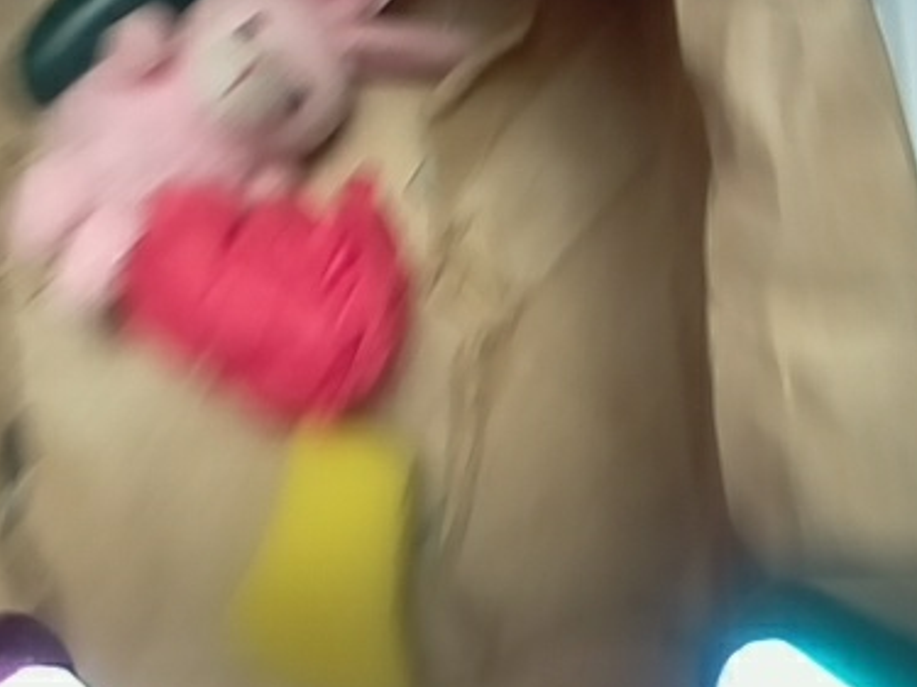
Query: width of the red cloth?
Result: 0.055m.
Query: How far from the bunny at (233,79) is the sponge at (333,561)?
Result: 0.098m.
